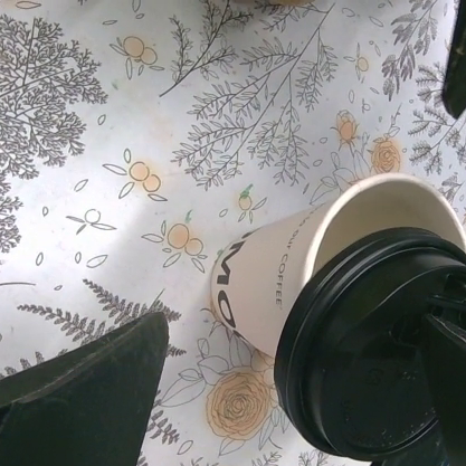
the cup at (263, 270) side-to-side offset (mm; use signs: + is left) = 12
